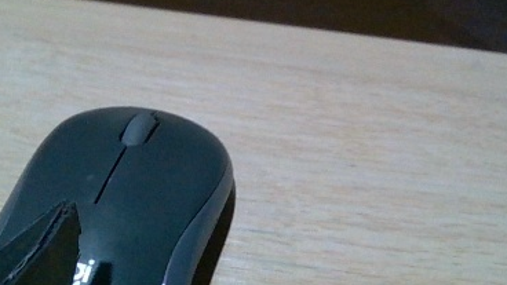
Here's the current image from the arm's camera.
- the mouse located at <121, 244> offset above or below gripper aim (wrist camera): down by 1.0 in
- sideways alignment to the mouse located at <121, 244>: left by 1.5 in
